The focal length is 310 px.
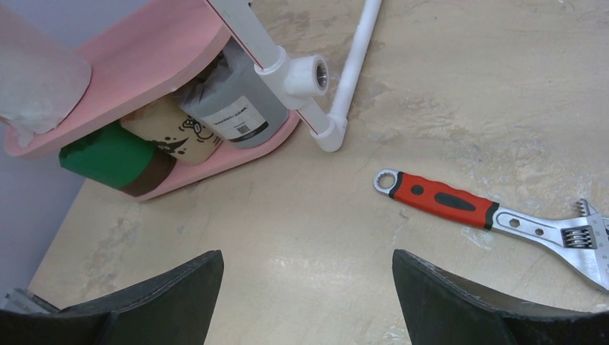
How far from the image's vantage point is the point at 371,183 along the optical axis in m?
0.39

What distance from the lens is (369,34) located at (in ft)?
1.54

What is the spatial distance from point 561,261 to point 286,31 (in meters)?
0.54

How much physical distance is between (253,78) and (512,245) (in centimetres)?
33.3

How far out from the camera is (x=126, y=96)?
0.34 meters

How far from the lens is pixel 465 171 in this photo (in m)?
0.35

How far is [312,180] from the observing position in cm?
42.8

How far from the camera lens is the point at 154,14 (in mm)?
394

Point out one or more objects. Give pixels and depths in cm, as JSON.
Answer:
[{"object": "wrench", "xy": [439, 202], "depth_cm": 33.2}]

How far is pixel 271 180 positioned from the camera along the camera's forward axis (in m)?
0.46

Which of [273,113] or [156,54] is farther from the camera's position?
[273,113]

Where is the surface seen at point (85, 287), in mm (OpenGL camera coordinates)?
(-388, -191, -531)

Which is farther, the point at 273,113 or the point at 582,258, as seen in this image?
the point at 273,113

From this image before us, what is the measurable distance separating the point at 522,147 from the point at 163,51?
1.340 ft

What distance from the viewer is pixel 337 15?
546 mm

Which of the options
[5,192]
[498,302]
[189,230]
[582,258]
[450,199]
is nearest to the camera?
[498,302]

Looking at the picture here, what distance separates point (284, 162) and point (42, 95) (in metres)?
0.30

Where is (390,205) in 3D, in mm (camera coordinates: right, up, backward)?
(95, -35, -368)
